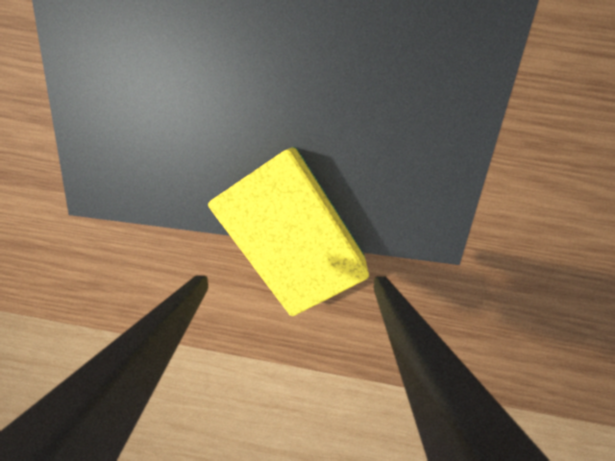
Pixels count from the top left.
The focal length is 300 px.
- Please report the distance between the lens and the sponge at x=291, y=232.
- I'd say 21.8 cm.
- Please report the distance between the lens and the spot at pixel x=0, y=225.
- I'd say 28.3 cm.
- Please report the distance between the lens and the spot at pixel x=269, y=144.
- I'd say 23.7 cm.
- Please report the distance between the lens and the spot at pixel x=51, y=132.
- I'd say 25.0 cm.
